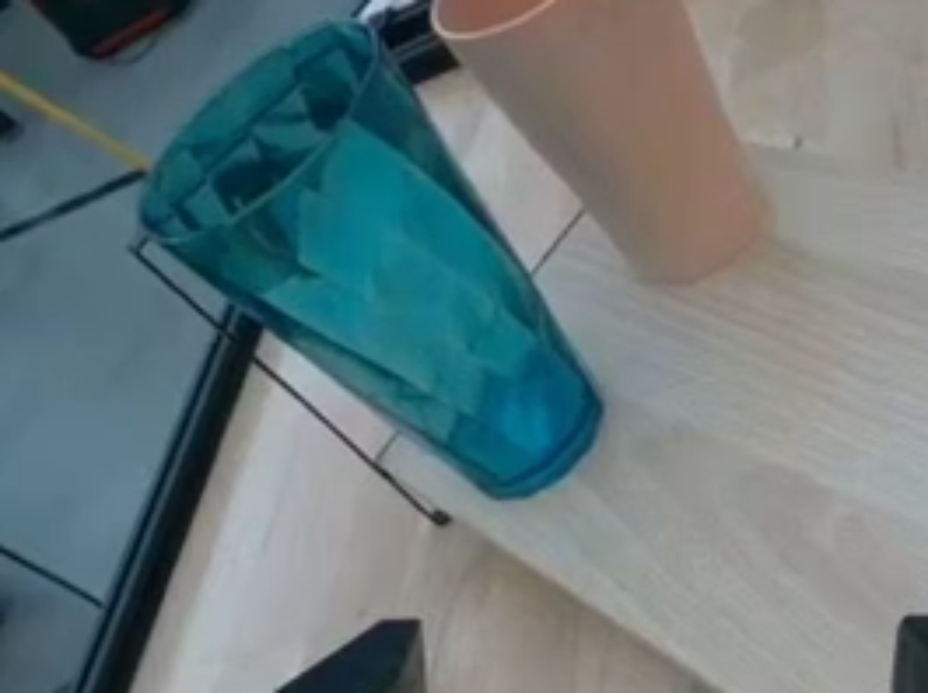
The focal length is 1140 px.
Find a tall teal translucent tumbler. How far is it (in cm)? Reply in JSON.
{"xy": [309, 201], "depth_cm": 30.3}
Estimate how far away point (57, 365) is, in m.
2.76
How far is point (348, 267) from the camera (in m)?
0.32
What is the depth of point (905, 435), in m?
0.34
